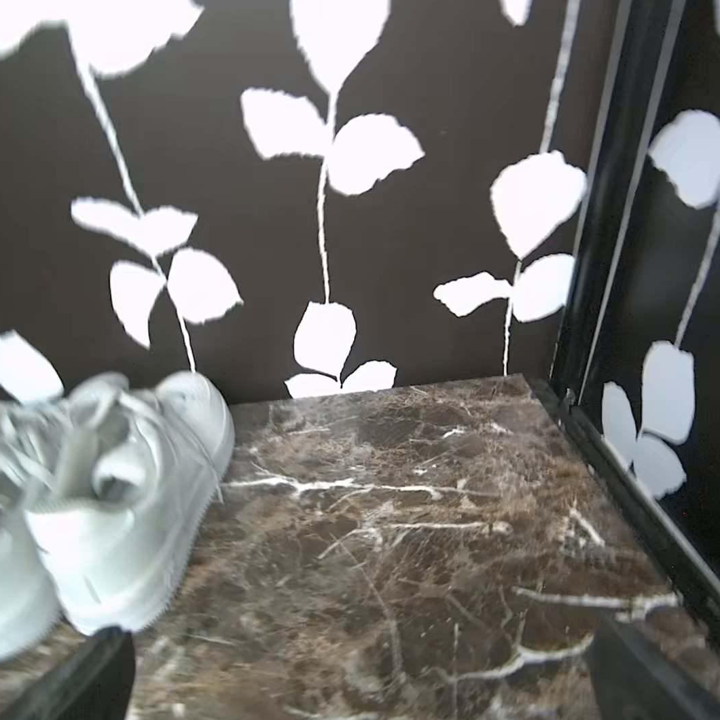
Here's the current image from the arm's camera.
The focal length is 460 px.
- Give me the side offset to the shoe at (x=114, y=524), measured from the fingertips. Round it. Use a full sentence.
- Lining my fingers up with the shoe at (x=114, y=524) takes a sideways move of 16 centimeters left.
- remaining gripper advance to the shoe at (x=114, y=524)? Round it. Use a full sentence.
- To be level with the shoe at (x=114, y=524), the gripper must still advance 17 centimeters.
